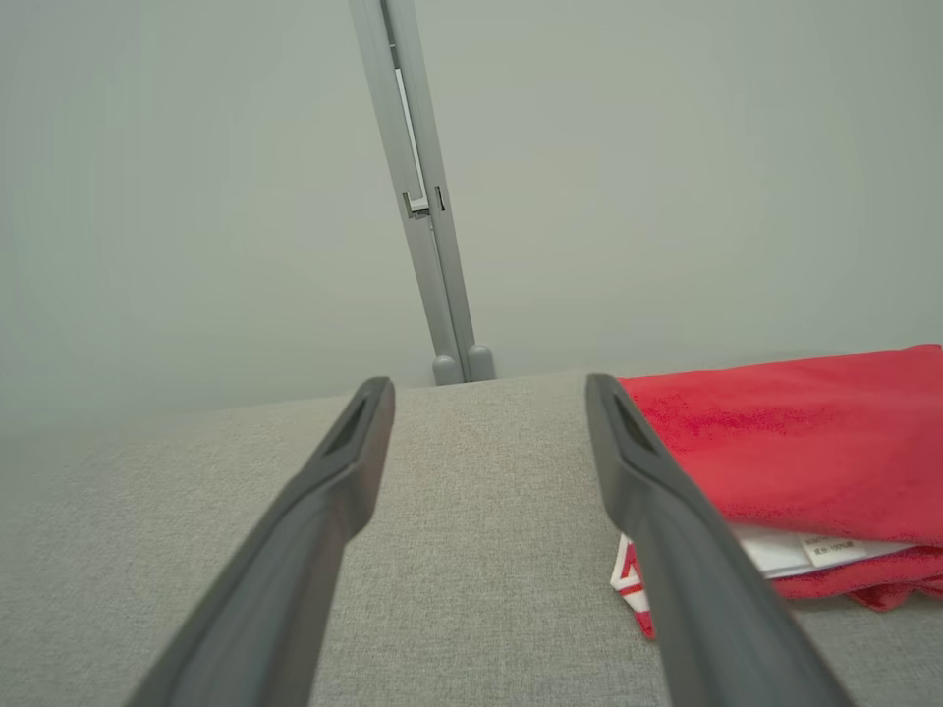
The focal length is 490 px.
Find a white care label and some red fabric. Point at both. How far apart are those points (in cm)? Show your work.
White care label: at (831, 551), depth ≈ 21.4 cm
Red fabric: at (858, 445), depth ≈ 23.3 cm
Gap across the image ≈ 5.2 cm
Depth gap = 23.3 - 21.4 = 1.9 cm
Total distance = sqrt(gap across the image^2 + depth gap^2) = sqrt(5.2^2 + 1.9^2) = 5.5 cm
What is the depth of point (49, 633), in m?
0.275
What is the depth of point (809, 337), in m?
0.753
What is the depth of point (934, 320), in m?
0.736
